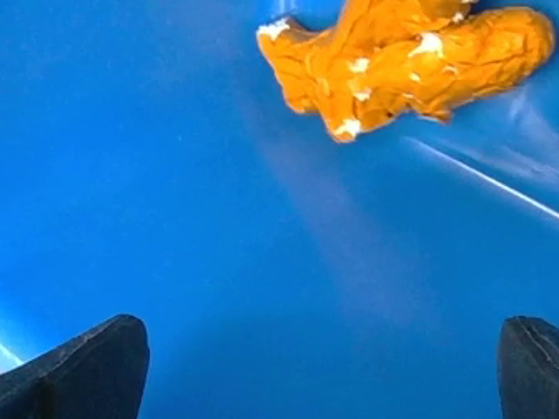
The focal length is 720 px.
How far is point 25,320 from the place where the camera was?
17.7 cm

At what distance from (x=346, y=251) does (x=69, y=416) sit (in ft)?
0.323

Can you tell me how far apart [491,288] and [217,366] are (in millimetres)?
73

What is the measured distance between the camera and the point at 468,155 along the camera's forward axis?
212mm

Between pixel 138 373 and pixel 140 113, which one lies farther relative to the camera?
pixel 140 113

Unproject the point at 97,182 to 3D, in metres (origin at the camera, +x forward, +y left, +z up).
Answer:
(0.203, 0.049, 0.007)

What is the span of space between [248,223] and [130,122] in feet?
0.147

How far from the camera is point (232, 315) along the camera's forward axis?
17.9 centimetres

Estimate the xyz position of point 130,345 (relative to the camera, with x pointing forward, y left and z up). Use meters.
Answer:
(0.141, 0.028, -0.026)

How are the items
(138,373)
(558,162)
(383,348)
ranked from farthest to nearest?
(558,162) → (383,348) → (138,373)

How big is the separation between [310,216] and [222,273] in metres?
0.031

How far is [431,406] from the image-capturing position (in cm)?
16.0

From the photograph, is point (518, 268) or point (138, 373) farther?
point (518, 268)

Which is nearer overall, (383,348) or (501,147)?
(383,348)

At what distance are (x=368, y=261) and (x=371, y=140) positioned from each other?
4.9cm

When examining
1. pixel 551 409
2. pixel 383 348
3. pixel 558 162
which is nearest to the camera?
pixel 551 409

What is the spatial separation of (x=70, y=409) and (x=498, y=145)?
5.58 inches

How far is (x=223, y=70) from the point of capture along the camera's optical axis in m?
0.227

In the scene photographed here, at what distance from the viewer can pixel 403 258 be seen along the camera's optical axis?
0.191 m

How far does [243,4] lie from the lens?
22.6cm

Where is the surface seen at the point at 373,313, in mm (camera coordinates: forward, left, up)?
(178, -24, -26)

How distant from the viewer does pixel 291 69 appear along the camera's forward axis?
223mm

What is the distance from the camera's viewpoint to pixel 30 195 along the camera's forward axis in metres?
0.195
